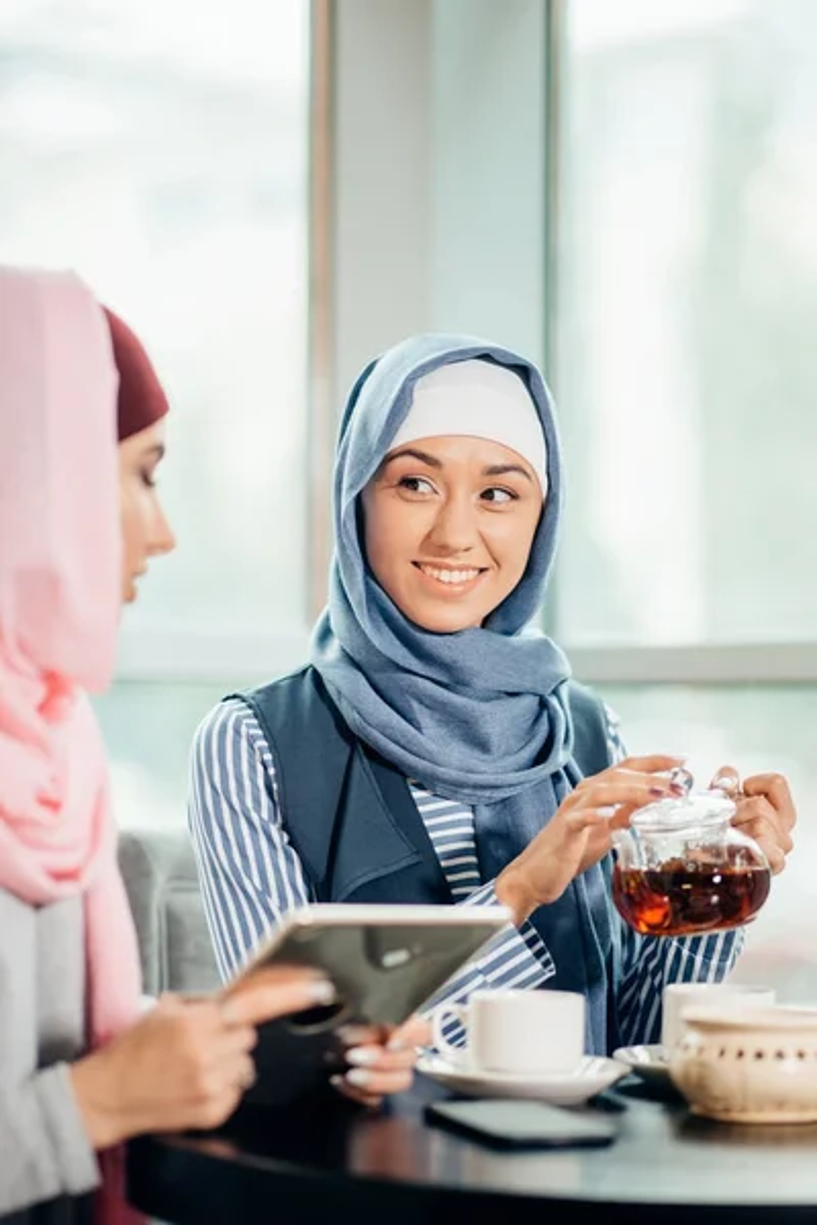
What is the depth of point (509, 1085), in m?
2.10
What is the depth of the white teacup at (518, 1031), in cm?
211.5
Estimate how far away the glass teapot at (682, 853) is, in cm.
226.0
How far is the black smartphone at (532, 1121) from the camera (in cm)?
198.9
